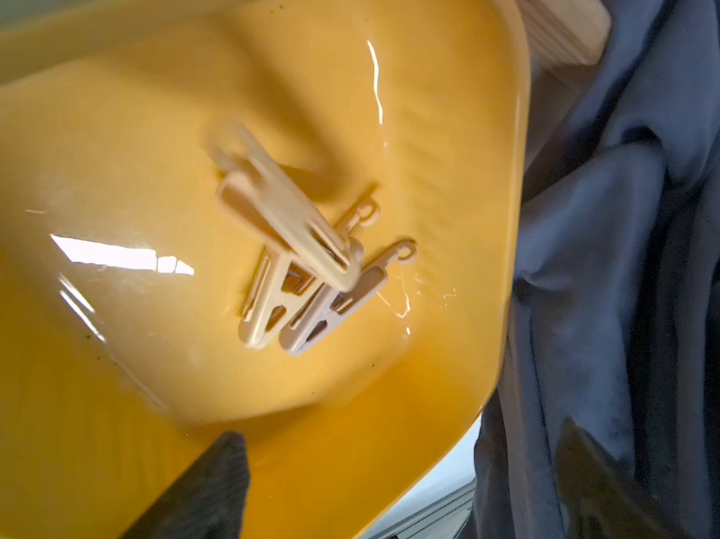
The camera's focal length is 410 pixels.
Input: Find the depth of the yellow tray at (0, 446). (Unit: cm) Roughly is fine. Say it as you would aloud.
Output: Ten centimetres
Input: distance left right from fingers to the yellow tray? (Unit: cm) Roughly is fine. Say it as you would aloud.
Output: Ten centimetres to the left
